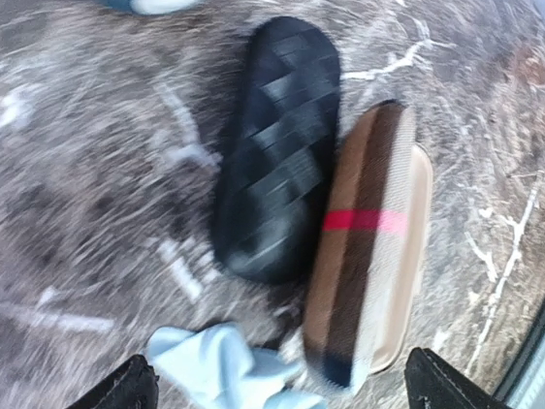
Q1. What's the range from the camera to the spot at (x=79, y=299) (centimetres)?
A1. around 16.2 centimetres

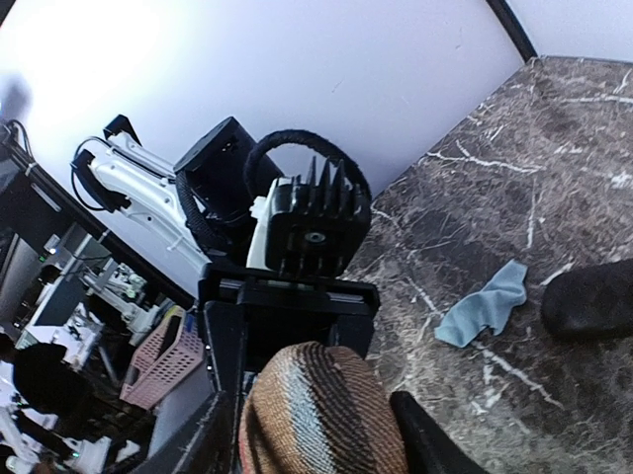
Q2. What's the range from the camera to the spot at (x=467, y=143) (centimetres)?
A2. around 54.9 centimetres

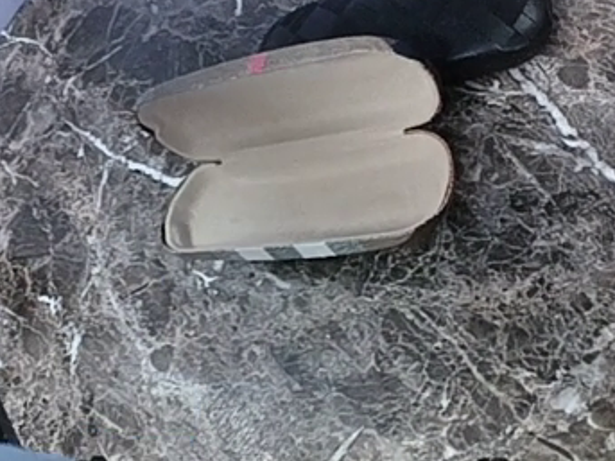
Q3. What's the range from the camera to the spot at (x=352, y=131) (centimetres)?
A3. around 29.1 centimetres

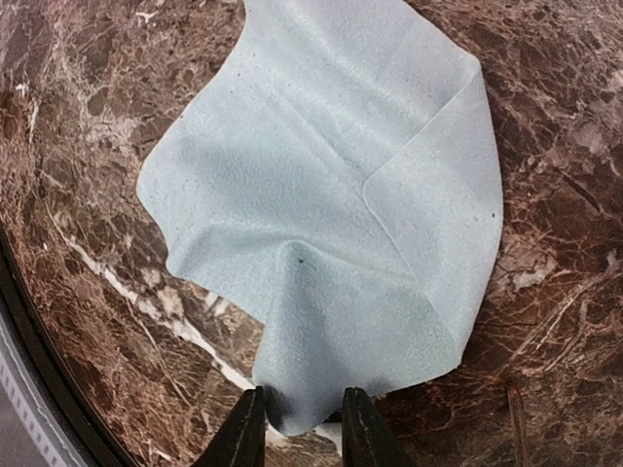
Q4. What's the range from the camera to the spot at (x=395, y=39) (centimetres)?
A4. around 9.6 centimetres

